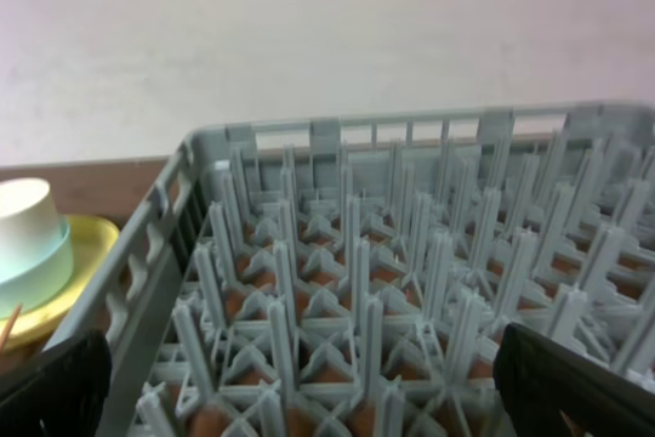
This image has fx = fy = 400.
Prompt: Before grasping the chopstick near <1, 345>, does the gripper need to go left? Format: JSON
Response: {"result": true}

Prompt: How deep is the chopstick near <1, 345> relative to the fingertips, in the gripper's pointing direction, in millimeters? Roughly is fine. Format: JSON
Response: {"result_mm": 148}

